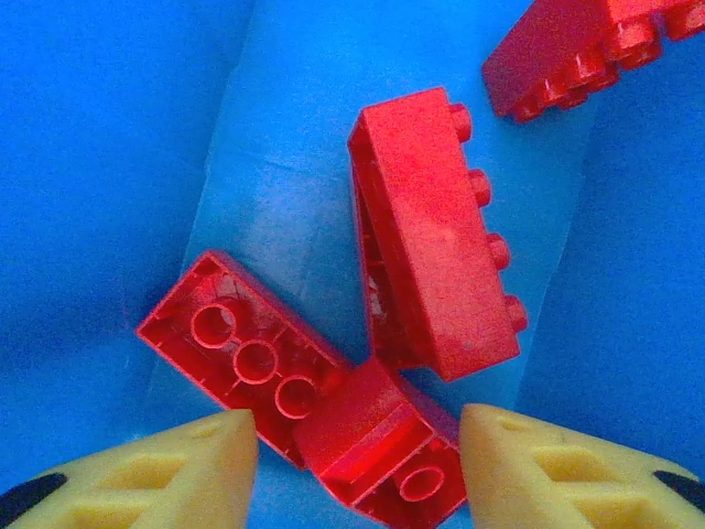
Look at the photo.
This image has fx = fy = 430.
1. Which one's nearer, the surface at (229,508) or the surface at (271,87)? Reply in plain English.
The surface at (229,508) and the surface at (271,87) differ in depth, and the closer of them is the surface at (229,508).
2. Report the depth value at the surface at (119,367). [mm] Reply in plain English.
From the look of it, the surface at (119,367) is 120 mm from the camera.
3. Tell me the distance between the camera and the surface at (433,403). [mm] Reply in plain English.
The surface at (433,403) appears at a camera distance of 133 mm.
